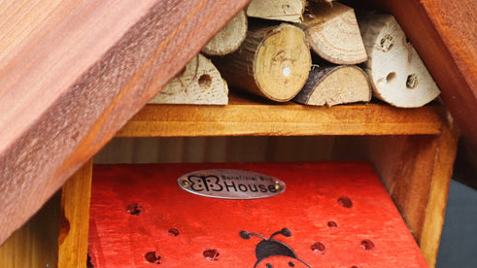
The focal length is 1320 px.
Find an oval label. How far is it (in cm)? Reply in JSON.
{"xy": [231, 184], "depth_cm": 59.5}
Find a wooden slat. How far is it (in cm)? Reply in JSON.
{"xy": [280, 119], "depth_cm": 55.9}
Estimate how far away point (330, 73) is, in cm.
56.5
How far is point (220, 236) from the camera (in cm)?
57.2
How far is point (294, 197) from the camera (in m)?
0.606
